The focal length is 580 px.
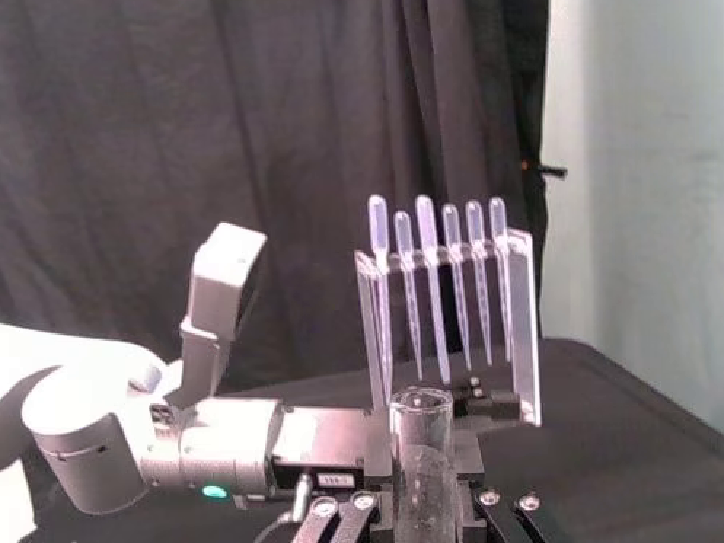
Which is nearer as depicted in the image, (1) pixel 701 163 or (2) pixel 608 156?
(1) pixel 701 163

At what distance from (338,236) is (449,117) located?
43.9 centimetres

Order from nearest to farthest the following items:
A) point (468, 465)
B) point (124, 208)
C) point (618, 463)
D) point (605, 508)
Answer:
point (468, 465)
point (605, 508)
point (618, 463)
point (124, 208)

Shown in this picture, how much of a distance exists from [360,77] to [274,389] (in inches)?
25.05

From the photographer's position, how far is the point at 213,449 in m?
0.343

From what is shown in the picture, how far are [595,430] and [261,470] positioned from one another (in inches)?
13.92

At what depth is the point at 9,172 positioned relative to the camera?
125.2 centimetres

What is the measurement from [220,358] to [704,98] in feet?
2.759

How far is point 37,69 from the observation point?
119.0cm

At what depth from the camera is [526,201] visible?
45.83 inches

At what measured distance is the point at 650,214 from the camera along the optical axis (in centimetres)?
101.6

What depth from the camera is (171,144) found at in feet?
3.941

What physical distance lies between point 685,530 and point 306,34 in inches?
40.53

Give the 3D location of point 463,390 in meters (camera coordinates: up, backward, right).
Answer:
(-0.078, -0.377, 0.067)

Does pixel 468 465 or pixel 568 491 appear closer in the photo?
pixel 468 465

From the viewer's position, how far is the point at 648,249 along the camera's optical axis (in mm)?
1041

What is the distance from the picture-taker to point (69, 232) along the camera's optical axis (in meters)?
1.272

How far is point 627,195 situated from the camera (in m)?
1.081

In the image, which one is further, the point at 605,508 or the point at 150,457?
the point at 605,508

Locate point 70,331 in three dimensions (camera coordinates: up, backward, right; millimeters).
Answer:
(-135, -1334, -661)

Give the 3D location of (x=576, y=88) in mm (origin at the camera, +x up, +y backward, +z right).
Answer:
(396, -1198, 461)

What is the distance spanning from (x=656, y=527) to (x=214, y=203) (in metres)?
1.021

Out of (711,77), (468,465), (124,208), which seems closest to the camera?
(468,465)
